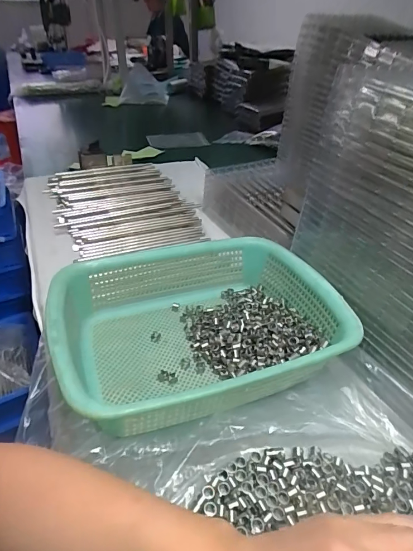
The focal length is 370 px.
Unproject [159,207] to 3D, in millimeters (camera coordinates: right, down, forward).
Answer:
(-91, -129, 699)

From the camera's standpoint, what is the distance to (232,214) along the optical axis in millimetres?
618

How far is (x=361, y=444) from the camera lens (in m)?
0.350

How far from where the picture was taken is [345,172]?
0.380m

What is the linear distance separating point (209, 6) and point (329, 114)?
1.335m

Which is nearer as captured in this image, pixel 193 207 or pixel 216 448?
pixel 216 448

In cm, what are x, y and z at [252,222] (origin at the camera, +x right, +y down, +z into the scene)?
(7.5, -8.7, 59.9)

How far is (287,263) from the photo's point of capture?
478 mm

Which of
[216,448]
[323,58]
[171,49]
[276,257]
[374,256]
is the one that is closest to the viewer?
[216,448]

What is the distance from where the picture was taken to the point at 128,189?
0.738 meters

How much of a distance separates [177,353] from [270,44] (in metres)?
1.858

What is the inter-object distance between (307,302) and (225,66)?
1.312 metres

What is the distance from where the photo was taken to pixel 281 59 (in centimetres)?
124.3

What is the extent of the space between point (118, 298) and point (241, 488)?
0.258 metres

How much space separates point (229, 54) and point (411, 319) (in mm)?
1360

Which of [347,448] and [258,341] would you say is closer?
[347,448]

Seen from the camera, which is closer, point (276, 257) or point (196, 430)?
point (196, 430)

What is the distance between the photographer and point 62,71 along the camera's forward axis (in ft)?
6.562

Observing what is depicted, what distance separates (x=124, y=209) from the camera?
26.81 inches

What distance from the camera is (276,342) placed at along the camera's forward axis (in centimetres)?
41.9

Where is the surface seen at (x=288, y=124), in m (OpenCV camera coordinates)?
(0.160, -0.295, 0.717)

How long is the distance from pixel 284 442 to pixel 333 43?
21.96 inches

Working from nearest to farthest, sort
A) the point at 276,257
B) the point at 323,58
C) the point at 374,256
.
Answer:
the point at 374,256 → the point at 276,257 → the point at 323,58
